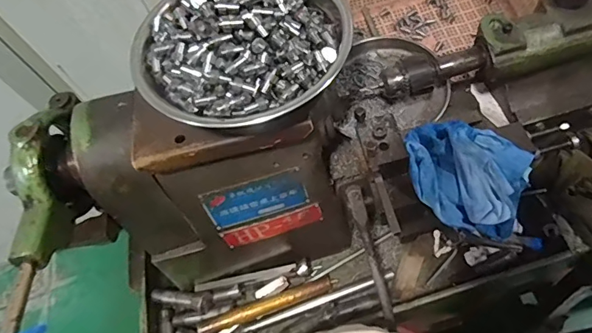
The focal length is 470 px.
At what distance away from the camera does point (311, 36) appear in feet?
1.225

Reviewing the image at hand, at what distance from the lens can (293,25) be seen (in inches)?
15.17

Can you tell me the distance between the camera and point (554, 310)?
111.6 cm

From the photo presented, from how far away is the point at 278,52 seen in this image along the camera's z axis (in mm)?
362

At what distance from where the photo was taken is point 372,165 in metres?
0.421

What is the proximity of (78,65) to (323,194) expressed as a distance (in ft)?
2.094

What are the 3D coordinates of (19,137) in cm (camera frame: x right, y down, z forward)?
(-23.5, -2.8, 45.3)

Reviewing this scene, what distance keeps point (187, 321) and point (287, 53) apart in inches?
15.52

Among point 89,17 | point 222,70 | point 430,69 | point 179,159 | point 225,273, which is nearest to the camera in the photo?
point 222,70

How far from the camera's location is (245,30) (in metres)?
0.361

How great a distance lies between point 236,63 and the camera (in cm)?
33.9

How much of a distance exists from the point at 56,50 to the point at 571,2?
839mm

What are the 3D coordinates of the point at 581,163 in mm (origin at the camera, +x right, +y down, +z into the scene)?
(354, -3, 534)

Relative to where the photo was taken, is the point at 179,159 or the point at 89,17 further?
the point at 89,17

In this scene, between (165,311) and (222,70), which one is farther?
(165,311)

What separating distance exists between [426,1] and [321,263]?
0.462 m

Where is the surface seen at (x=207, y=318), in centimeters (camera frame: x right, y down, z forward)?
(-10.2, 18.3, 61.1)

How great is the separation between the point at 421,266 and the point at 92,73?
71.6 cm

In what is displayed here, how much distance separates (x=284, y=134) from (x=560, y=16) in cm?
31.0

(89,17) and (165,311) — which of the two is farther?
(89,17)

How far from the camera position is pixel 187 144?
40.6 cm

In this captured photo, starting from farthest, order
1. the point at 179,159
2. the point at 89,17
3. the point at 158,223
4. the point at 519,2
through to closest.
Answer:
the point at 89,17
the point at 519,2
the point at 158,223
the point at 179,159

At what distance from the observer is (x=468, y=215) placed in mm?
409
